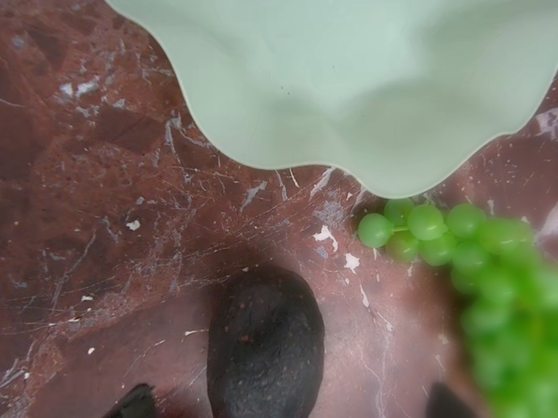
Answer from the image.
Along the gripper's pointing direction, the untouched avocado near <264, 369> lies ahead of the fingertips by 3.2 centimetres.
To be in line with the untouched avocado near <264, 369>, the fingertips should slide 0.9 centimetres left.
